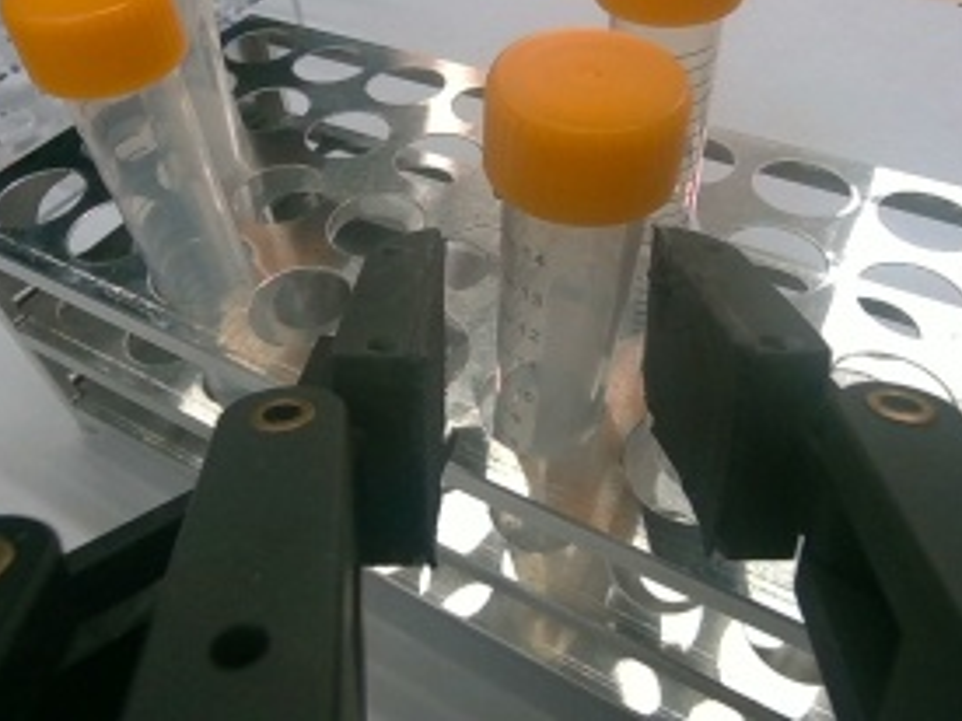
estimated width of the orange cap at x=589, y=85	1.8 centimetres
